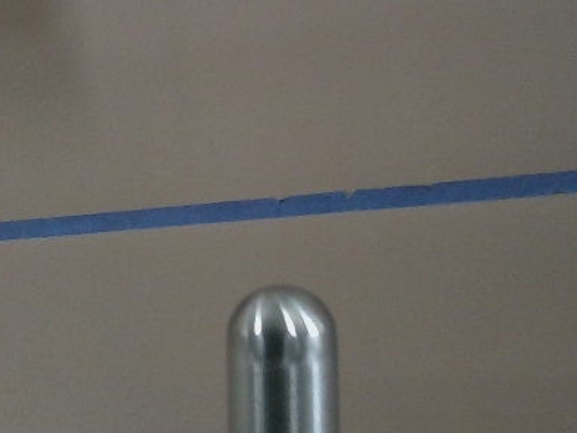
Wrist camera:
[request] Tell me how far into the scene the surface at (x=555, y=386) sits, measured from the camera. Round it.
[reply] Estimated at 29 cm.
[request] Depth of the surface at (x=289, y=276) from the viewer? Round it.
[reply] It's 31 cm away.
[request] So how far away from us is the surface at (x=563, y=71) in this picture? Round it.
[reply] Looks like 29 cm.
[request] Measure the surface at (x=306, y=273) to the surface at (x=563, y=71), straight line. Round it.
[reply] My estimate is 14 cm.
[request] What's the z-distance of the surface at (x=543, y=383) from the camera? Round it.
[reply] I'd say 29 cm.
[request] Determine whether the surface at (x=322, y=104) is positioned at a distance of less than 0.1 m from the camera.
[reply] No.
